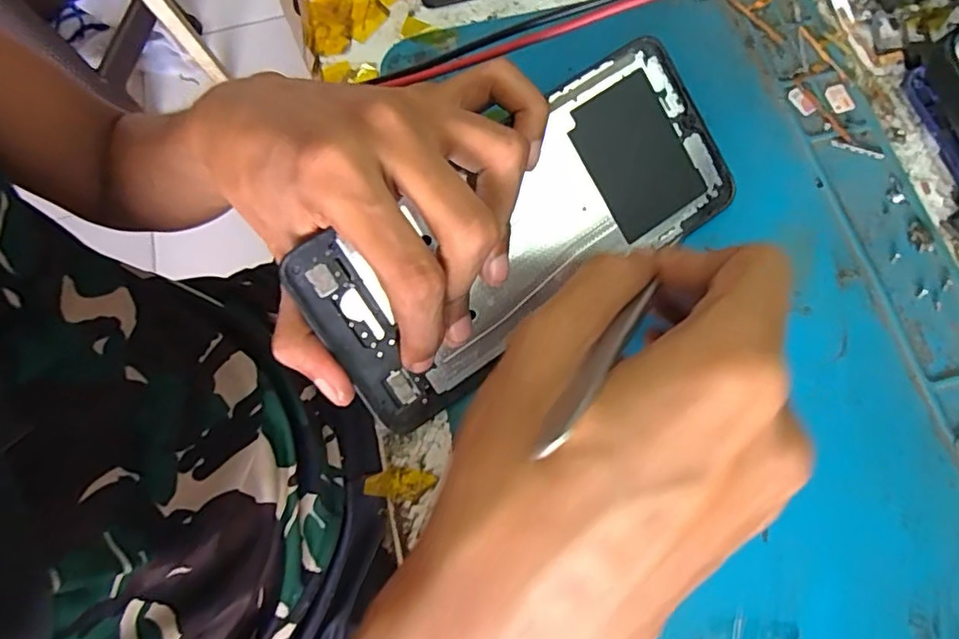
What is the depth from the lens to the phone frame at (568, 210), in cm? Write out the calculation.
Edges: (331, 354), (702, 117)
Real size across the view: about 15.8 cm
Apparent size = sqrt((702 - 331)^2 + (354 - 117)^2) = 440 px
Focal length: about 570 px
Depth = focal length * real size / apparent size = 570 * 15.8 / 440 = 20.5 cm
